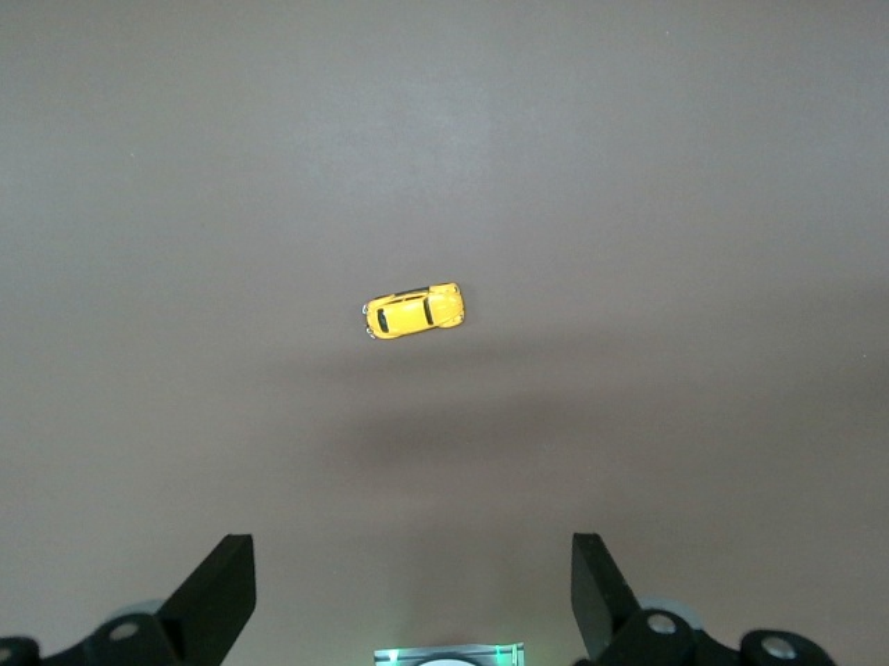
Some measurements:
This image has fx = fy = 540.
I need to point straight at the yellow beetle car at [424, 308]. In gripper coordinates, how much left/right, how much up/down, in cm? Go 1.6cm to the left and 5.8cm up.
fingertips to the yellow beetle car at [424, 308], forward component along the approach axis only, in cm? 41.3cm or so.
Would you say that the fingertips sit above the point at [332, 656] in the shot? Yes.
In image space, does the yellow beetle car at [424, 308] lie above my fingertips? Yes.
